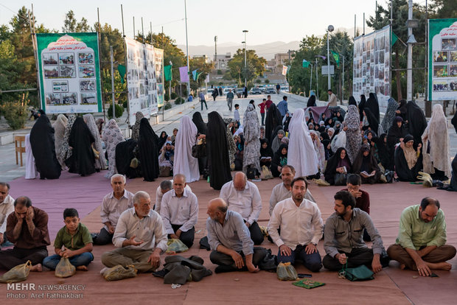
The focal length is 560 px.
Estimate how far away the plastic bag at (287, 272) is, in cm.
547.7
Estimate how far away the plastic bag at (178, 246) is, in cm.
652.7
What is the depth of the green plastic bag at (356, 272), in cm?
539.8
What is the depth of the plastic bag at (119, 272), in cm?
558.2
